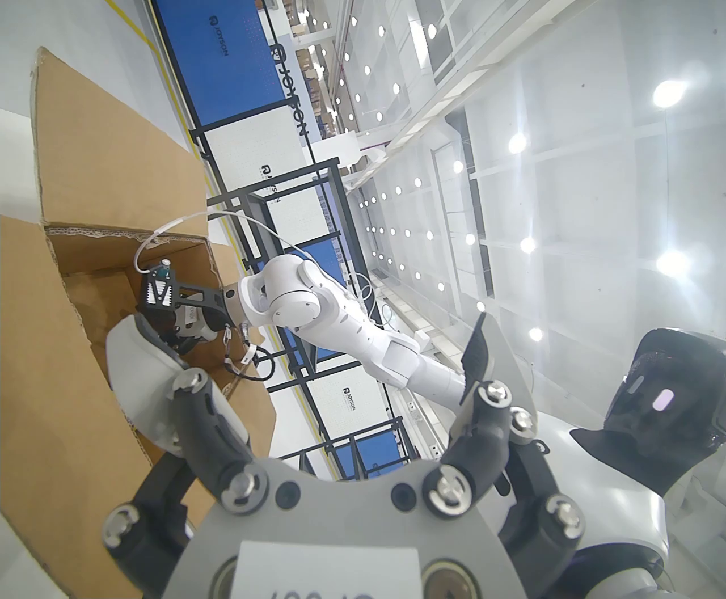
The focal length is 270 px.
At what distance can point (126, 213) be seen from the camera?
26.2 cm

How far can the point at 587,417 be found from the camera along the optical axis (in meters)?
4.37

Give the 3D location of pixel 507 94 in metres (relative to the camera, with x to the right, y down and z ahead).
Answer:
(2.564, -3.367, 4.115)

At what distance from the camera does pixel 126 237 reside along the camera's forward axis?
28.4cm

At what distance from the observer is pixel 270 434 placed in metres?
0.45

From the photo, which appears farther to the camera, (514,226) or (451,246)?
(451,246)

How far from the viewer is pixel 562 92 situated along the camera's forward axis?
358.4 centimetres

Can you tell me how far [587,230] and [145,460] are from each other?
18.019ft

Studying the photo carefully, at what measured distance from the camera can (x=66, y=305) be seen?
0.570ft

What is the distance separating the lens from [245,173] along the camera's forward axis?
2.84 meters

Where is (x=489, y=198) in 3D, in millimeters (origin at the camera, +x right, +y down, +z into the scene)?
(2644, -1986, 4964)

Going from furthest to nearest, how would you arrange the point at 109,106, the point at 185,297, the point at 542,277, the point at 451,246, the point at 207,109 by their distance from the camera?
the point at 451,246
the point at 542,277
the point at 207,109
the point at 185,297
the point at 109,106

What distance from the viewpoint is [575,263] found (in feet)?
13.70

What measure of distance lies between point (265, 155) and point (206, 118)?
0.66 meters

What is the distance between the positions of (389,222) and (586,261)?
418.5cm

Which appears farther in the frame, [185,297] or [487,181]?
[487,181]

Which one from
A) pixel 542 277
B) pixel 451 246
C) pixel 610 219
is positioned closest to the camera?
pixel 610 219

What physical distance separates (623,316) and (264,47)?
19.059 ft

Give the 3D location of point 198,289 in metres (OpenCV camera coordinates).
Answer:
(-0.204, -0.021, 0.368)

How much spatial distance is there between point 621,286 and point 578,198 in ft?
4.73

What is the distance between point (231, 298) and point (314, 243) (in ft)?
9.37

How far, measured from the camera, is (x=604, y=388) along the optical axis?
4.18 meters

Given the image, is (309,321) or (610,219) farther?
(610,219)
